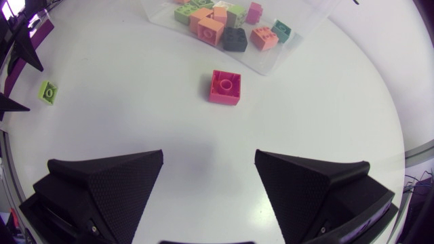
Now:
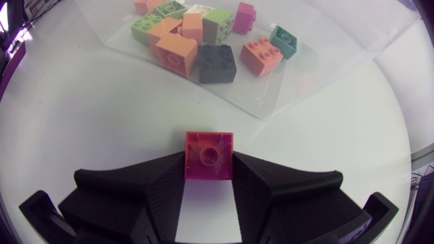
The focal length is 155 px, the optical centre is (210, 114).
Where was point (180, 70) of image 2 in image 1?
[210, 41]
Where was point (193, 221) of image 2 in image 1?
[215, 134]
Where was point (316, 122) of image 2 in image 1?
[303, 85]
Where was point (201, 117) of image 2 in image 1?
[223, 69]
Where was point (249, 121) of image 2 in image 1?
[254, 75]
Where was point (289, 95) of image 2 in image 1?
[283, 65]
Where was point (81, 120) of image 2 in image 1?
[132, 67]
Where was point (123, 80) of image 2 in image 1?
[168, 44]
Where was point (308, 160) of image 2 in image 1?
[296, 107]
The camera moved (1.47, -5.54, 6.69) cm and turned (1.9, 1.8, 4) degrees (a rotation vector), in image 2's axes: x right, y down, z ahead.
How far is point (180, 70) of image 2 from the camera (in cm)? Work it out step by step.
Match in image 1: (210, 41)
Lens distortion: too large to triangulate
Depth by eye ≈ 13.6 cm
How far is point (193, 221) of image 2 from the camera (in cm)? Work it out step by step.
Match in image 1: (215, 134)
Lens distortion: too large to triangulate
Depth by eye ≈ 9.7 cm
